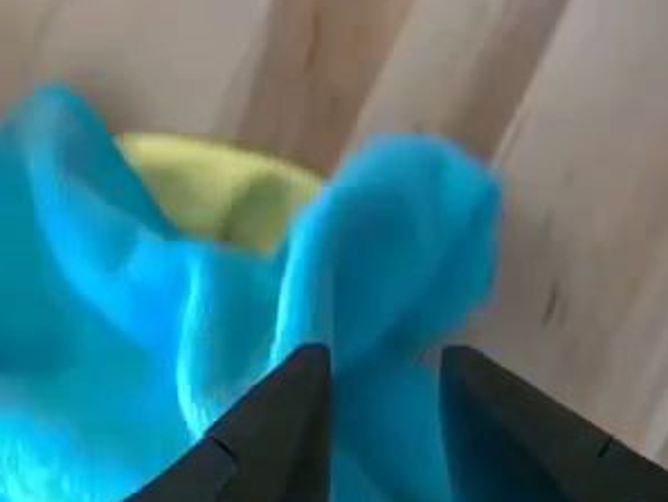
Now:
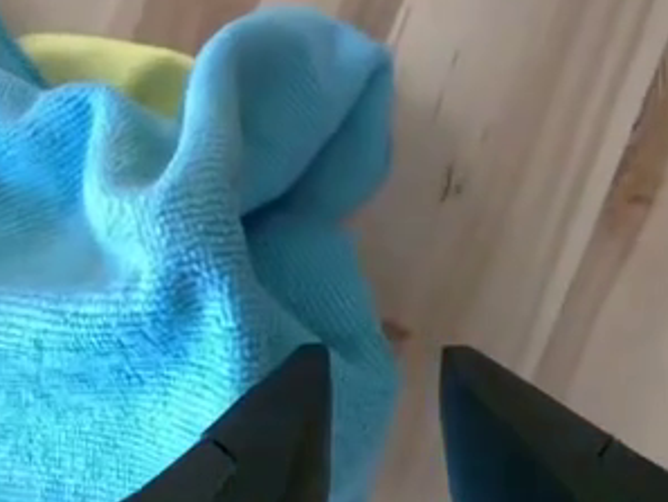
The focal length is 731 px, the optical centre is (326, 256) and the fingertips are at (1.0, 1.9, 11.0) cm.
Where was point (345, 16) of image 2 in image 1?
[454, 128]
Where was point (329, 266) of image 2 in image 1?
[417, 419]
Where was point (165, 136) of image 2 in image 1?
[262, 301]
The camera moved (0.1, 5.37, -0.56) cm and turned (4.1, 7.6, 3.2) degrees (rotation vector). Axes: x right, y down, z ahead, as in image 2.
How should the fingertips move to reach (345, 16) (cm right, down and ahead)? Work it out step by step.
Same point in image 1: (454, 128)
Lens distortion: small
With the camera's turn undone = (454, 128) rotated by (-4.1, -7.6, -3.2) degrees = (349, 179)
Shift in y = 179 - 16 = 163 px
Pixels from centre = 179 - 256 = -77 px
Depth = (focal length * move down - pixels from centre * move ahead) / shift = (731 * 5.37 - (-77) * (-0.56)) / 163 = (3925.47 - 43.12) / 163 = 3882.35 / 163 = 23.8 cm
Right of the camera = (x - centre x) * depth / focal length = (345 - 326) * 23.8 / 731 = 0.6 cm
Down from the camera = (y - centre y) * depth / focal length = (16 - 256) * 23.8 / 731 = -7.8 cm
From the fingertips = (right, down, depth) - fingertips = (0.6, -7.8, 23.8) - (1.0, 1.9, 11.0) = (-0.4, -9.7, 12.8) cm
Would the fingertips close on that exact spot? no
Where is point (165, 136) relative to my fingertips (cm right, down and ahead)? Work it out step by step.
Same point in image 1: (262, 301)
Lens distortion: small
With the camera's turn undone = (262, 301) rotated by (-4.1, -7.6, -3.2) degrees = (166, 362)
Shift in y = 362 - 136 = 226 px
Pixels from centre = 362 - 256 = 106 px
Depth = (focal length * move down - pixels from centre * move ahead) / shift = (731 * 5.37 - 106 * (-0.56)) / 226 = (3925.47 - (-59.36)) / 226 = 3984.83 / 226 = 17.6 cm
Right of the camera = (x - centre x) * depth / focal length = (165 - 326) * 17.6 / 731 = -3.9 cm
Down from the camera = (y - centre y) * depth / focal length = (136 - 256) * 17.6 / 731 = -2.9 cm
From the fingertips = (right, down, depth) - fingertips = (-3.9, -2.9, 17.6) - (1.0, 1.9, 11.0) = (-4.9, -4.8, 6.6) cm
Would the fingertips close on that exact spot? no
